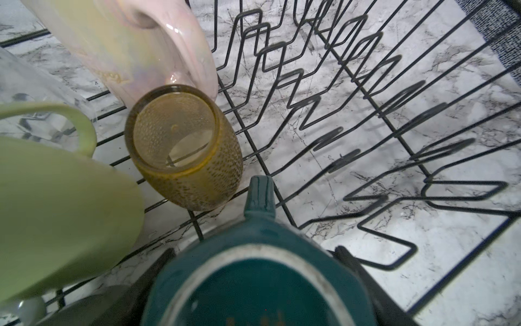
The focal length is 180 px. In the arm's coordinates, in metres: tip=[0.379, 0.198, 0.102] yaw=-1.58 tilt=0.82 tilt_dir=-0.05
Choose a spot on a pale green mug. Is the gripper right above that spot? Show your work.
Pale green mug: at (71, 204)
Spot straight below the gripper: (247, 245)
Error right in the image ≈ -0.093 m
Error up in the image ≈ 0.026 m
Image right, in the arm's axes = (cos(yaw), sin(yaw)) = (cos(-1.58), sin(-1.58)) = (-0.009, -1.000)
Image up, in the arm's axes = (-sin(yaw), cos(yaw)) = (1.000, -0.009)
Move = error right × image right + error up × image up = -0.093 × (-0.009, -1.000) + 0.026 × (1.000, -0.009) = (0.027, 0.093) m
Target = tip + move = (0.379, 0.198) + (0.027, 0.093) = (0.406, 0.291) m
Length of the move = √(0.027² + 0.093²) = 0.097 m
Lined up (within 0.02 m)? 0.097 ≥ 0.02, so no
